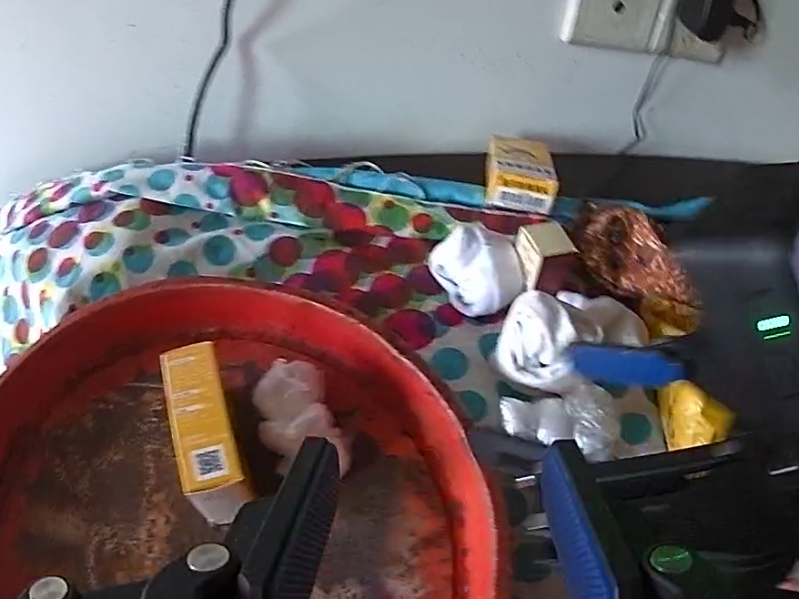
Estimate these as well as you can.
Prompt: Is the yellow box at x=520, y=167 narrower than 100 mm or not? Write 1 for yes and 0 for no.
Response: 1

Prompt: As the camera sees it, how much left or right, up or down, and forward or back does the red tray at x=61, y=475 need to travel to get to the yellow box at x=520, y=167?
Response: 294 mm to the right; 212 mm up; 157 mm forward.

